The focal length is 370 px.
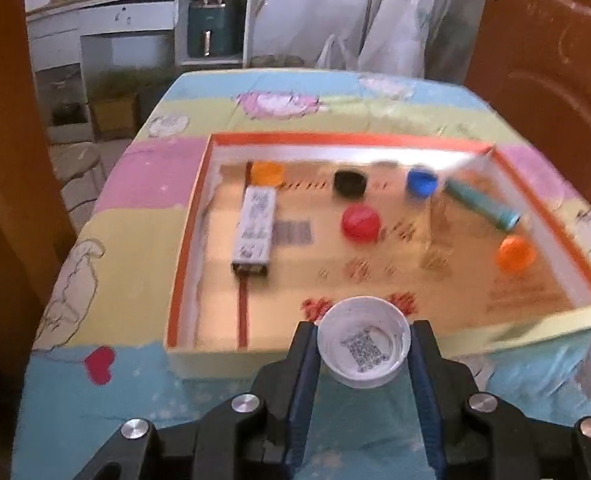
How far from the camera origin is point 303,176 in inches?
13.29

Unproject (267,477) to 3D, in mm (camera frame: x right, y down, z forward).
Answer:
(-9, 51, 69)

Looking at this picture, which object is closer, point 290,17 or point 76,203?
point 76,203

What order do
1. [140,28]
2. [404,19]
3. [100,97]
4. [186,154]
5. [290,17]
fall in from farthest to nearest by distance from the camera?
[290,17] → [100,97] → [140,28] → [404,19] → [186,154]

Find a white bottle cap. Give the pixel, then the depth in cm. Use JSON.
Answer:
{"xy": [363, 341], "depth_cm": 11.5}

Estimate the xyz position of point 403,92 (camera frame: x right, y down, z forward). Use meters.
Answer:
(0.170, -0.243, 0.557)

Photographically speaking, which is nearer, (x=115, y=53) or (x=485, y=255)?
(x=485, y=255)

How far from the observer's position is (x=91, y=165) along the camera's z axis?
1077mm

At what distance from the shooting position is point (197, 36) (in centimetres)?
150.6

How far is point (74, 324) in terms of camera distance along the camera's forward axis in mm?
209

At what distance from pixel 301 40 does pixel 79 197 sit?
1393 mm

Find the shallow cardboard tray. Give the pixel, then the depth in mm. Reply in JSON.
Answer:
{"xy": [174, 297], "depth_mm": 199}

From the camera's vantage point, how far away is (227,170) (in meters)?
0.340

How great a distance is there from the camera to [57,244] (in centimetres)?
24.6

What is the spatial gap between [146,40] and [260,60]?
0.634 meters

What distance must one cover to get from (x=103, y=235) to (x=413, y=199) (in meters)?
0.267

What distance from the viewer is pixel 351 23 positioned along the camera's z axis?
179.9cm

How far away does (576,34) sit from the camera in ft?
1.738

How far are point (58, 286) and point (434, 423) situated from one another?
0.257 meters
